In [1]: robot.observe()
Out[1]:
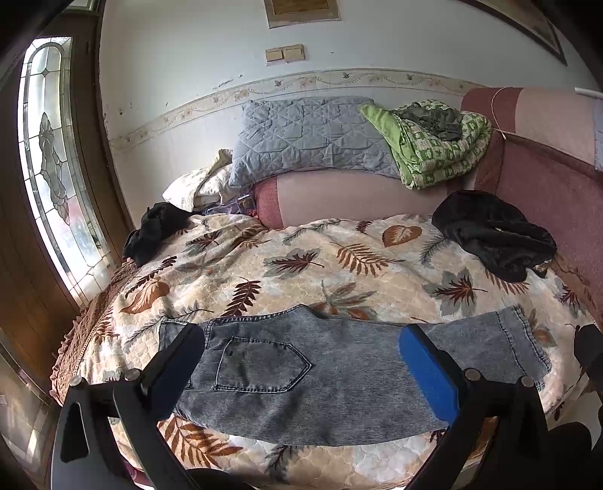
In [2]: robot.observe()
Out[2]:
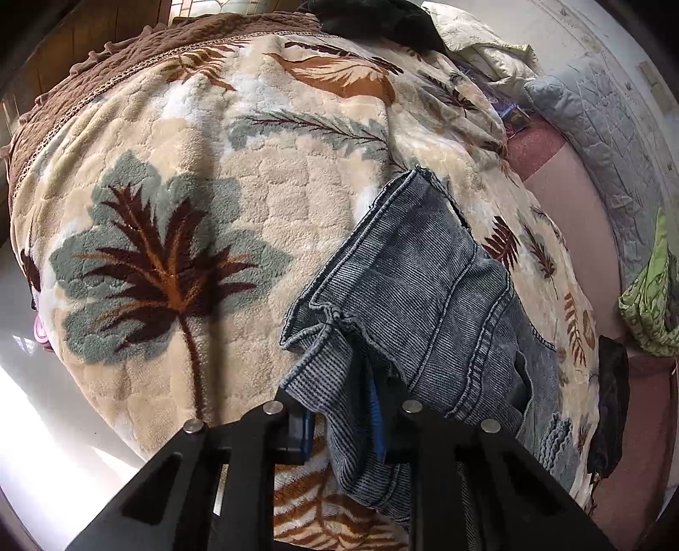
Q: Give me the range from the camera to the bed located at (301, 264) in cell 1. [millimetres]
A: 576
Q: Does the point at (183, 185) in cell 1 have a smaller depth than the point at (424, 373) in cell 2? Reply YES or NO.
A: NO.
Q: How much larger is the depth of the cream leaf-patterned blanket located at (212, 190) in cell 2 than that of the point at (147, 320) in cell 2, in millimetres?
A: 30
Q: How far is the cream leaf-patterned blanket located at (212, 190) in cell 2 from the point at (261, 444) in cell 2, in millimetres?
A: 130
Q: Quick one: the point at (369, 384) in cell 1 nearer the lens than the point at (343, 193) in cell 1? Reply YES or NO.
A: YES.
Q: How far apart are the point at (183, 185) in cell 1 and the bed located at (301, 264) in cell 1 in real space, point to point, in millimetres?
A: 607
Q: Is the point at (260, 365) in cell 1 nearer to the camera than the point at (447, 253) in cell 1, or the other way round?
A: point at (260, 365) in cell 1
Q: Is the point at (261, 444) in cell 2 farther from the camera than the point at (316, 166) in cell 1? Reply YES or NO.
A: NO.
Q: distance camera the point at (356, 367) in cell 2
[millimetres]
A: 102
